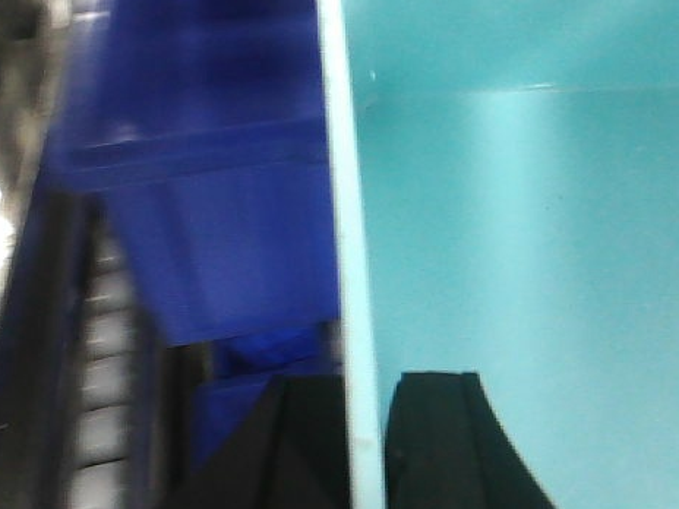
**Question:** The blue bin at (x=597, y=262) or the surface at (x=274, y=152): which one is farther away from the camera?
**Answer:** The surface at (x=274, y=152) sits farther back.

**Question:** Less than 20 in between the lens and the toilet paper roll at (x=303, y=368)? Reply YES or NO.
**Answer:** This photo doesn't show any toilet paper roll.

